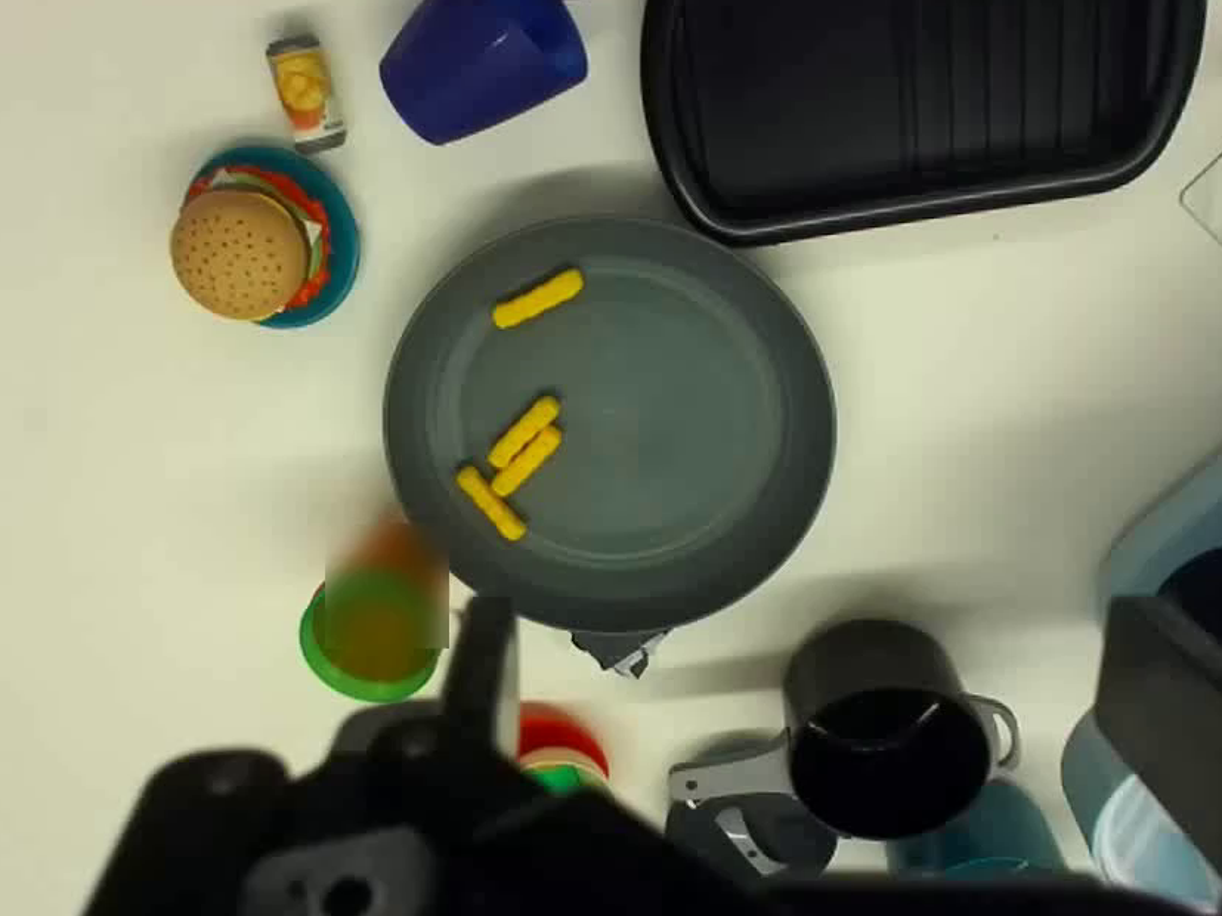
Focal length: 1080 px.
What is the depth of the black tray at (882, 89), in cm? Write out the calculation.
Real size ≈ 25.6 cm
Edges: (644, 101), (1184, 101)
Size in the image = 1184 - 644 = 540 px
Depth = focal length · real size / size in the image = 1080 · 25.6 / 540 = 51.2 cm
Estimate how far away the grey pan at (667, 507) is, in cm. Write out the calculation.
Real size ≈ 25.2 cm
Edges: (384, 425), (834, 425)
Size in the image = 834 - 384 = 450 px
Depth = focal length · real size / size in the image = 1080 · 25.2 / 450 = 60.5 cm
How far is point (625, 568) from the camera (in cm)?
66.5
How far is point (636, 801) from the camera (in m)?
0.765
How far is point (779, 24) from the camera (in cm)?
53.7
